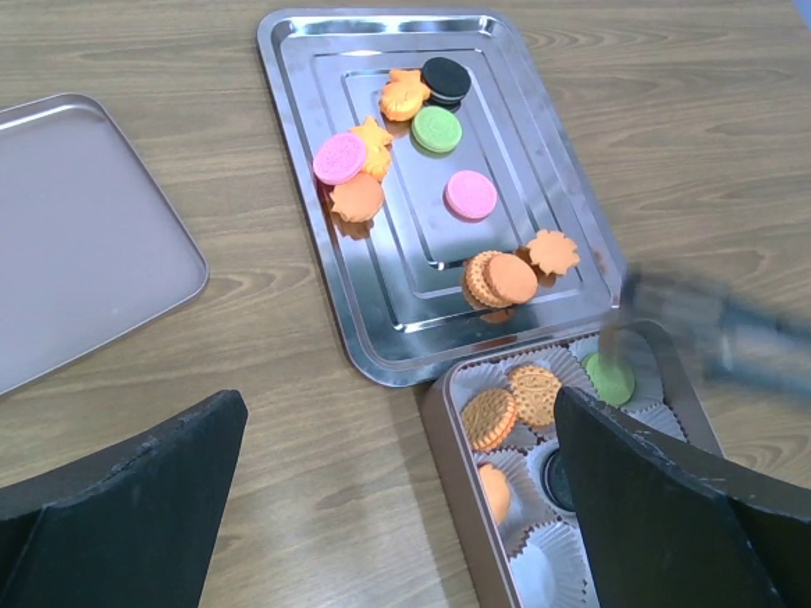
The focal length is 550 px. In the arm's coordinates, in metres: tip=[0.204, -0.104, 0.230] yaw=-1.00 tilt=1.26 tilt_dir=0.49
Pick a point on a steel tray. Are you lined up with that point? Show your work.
Steel tray: at (299, 164)
Where the gripper would land if lowered straight down: (317, 488)
Gap right in the picture ≈ -0.027 m
Gap up in the picture ≈ 0.242 m
Picture right, in the arm's axes = (cos(yaw), sin(yaw)) = (cos(-1.00), sin(-1.00)) = (0.540, -0.841)
Picture up, in the arm's axes = (-sin(yaw), cos(yaw)) = (0.841, 0.540)
Move = gap right × picture right + gap up × picture up = -0.027 × (0.540, -0.841) + 0.242 × (0.841, 0.540) = (0.189, 0.153) m
Target = tip + move = (0.204, -0.104) + (0.189, 0.153) = (0.393, 0.049) m
Length of the move = √(0.189² + 0.153²) = 0.243 m
Lined up (within 0.02 m)? 0.243 ≥ 0.02, so no
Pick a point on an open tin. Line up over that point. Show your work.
Open tin: at (444, 445)
Where the gripper would land if lowered straight down: (317, 488)
Gap right in the picture ≈ 0.081 m
Gap up in the picture ≈ 0.026 m
Picture right, in the arm's axes = (cos(yaw), sin(yaw)) = (cos(-1.00), sin(-1.00)) = (0.540, -0.841)
Picture up, in the arm's axes = (-sin(yaw), cos(yaw)) = (0.841, 0.540)
Move = gap right × picture right + gap up × picture up = 0.081 × (0.540, -0.841) + 0.026 × (0.841, 0.540) = (0.066, -0.054) m
Target = tip + move = (0.204, -0.104) + (0.066, -0.054) = (0.270, -0.158) m
Length of the move = √(0.066² + (-0.054)²) = 0.085 m
Lined up before the move (within 0.02 m)? 0.085 ≥ 0.02, so no
